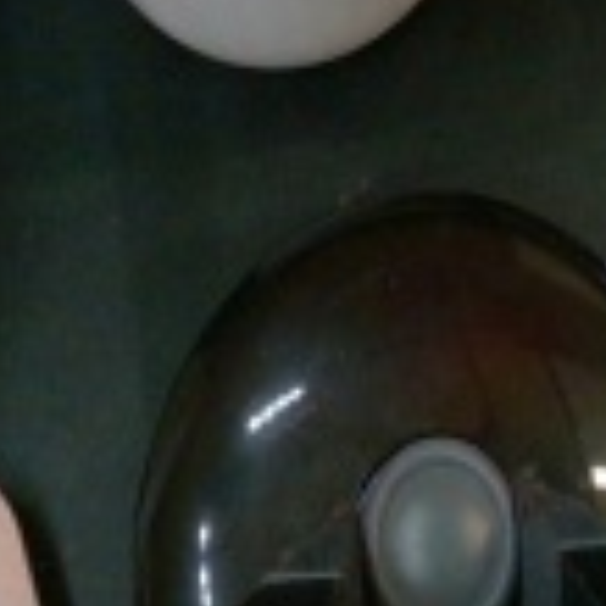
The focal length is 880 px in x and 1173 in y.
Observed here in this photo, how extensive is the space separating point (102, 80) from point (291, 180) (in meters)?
0.058

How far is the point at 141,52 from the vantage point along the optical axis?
0.850 ft

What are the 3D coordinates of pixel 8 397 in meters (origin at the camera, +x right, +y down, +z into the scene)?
(-0.076, 0.019, 0.238)

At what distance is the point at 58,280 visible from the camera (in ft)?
0.803

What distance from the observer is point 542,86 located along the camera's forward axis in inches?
9.56

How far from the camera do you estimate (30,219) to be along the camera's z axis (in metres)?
0.250

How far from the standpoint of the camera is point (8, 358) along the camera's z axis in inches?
9.48

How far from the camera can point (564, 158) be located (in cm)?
23.7

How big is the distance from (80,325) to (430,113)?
10.4 cm

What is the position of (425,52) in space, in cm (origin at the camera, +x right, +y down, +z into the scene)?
(3.5, -5.3, 24.9)

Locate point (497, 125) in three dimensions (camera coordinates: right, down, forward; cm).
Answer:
(5.4, -3.7, 24.1)

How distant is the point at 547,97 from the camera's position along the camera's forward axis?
24.2 centimetres

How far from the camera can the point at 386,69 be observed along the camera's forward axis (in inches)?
9.82

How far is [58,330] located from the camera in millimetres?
241
